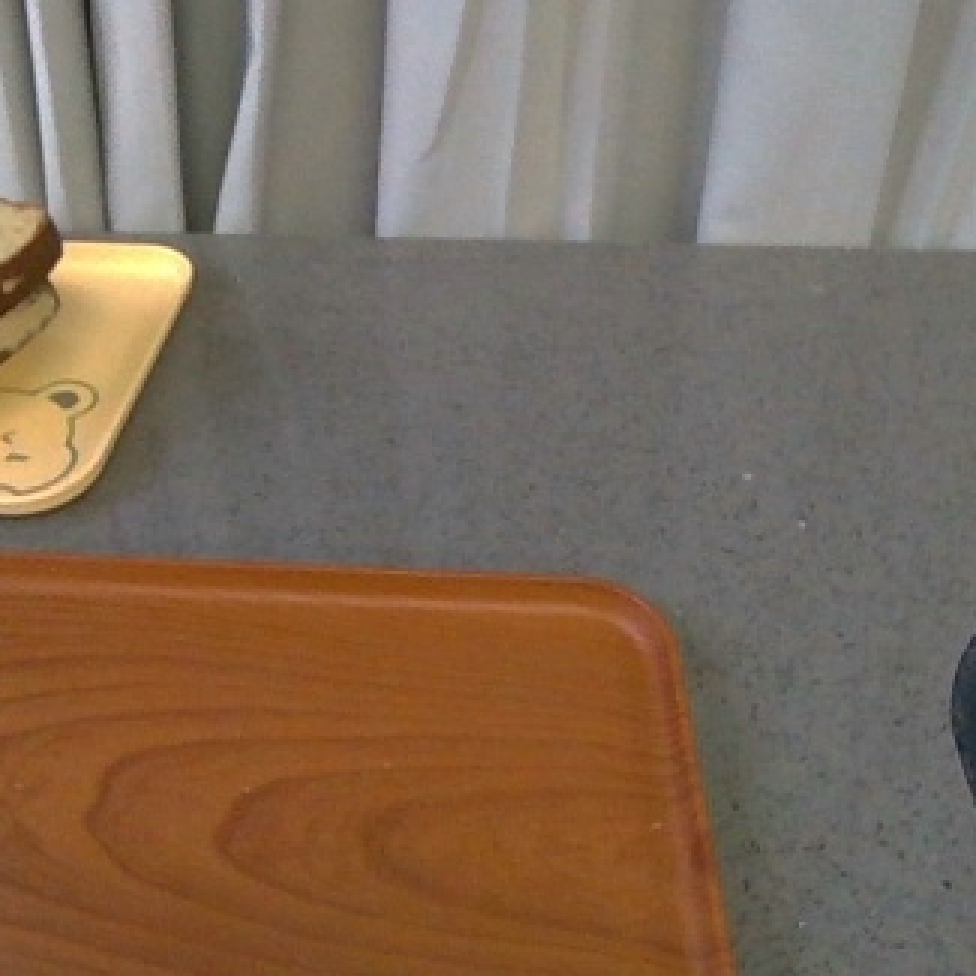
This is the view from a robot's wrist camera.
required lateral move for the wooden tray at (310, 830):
left
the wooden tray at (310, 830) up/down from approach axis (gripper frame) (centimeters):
down 23
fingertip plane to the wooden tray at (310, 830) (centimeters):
17
